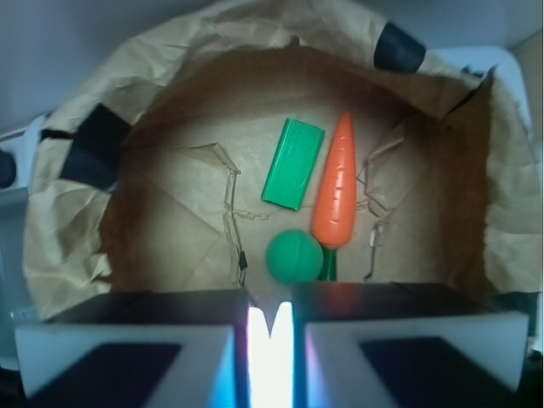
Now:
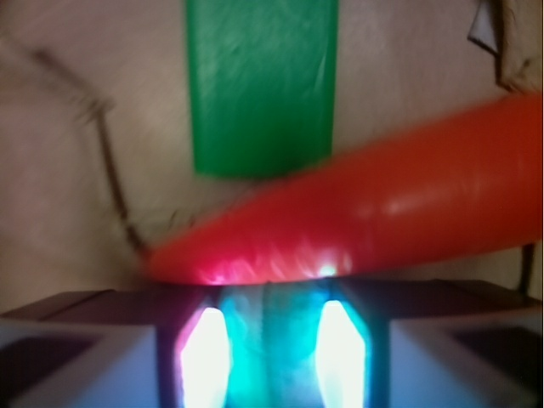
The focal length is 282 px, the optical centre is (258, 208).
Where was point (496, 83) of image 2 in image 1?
[364, 194]
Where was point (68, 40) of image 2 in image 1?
[231, 149]
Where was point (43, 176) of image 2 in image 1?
[205, 188]
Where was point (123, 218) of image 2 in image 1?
[232, 210]
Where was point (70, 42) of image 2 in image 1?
[232, 149]
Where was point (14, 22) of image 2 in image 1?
[212, 135]
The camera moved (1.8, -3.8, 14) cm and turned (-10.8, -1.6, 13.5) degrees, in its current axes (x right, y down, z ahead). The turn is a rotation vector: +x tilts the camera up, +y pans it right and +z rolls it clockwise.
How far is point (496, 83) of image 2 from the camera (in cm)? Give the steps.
Match in image 1: (364, 194)
Lens distortion: too large to triangulate
Depth ~ 6.5 cm
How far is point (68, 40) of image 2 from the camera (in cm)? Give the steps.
Match in image 1: (231, 149)
Lens distortion: too large to triangulate
Depth ~ 6.4 cm
